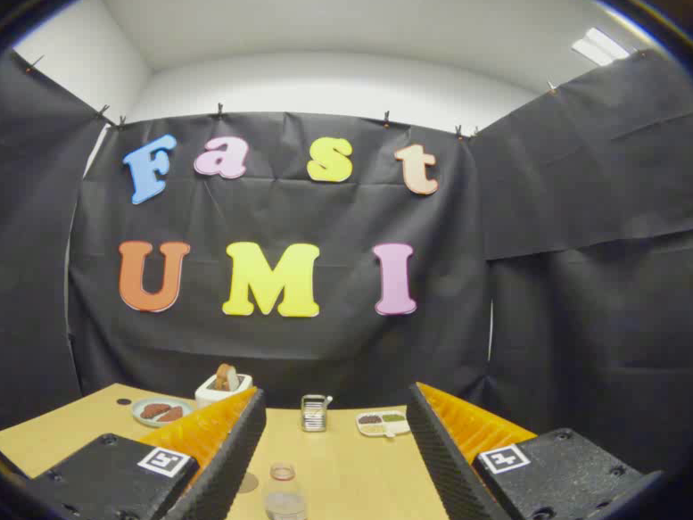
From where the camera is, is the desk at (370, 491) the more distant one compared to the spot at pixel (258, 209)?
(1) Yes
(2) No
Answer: 2
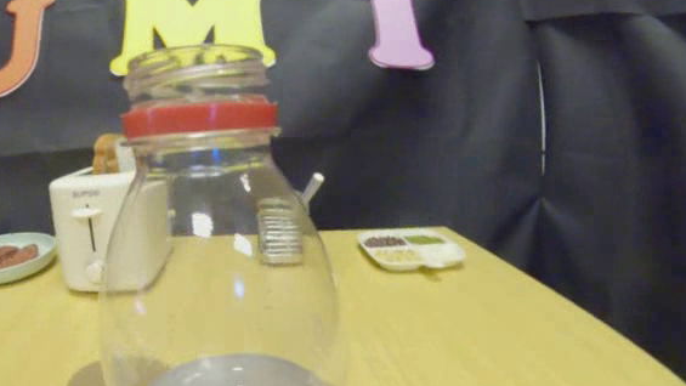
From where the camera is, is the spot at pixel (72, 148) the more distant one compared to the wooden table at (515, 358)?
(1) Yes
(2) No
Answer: 1
